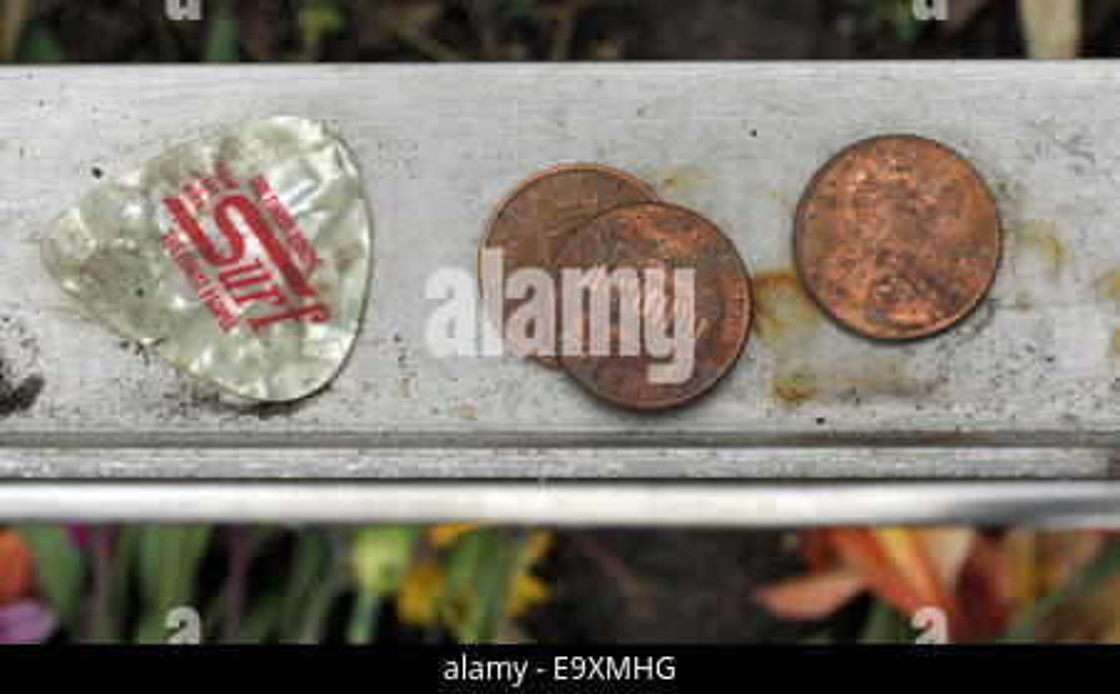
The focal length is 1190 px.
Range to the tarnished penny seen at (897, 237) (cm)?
about 11.0 cm
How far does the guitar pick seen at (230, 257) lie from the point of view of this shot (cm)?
about 11.1 cm
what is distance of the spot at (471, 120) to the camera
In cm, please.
about 11.3 cm
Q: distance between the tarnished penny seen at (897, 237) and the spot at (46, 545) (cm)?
about 9.1 cm
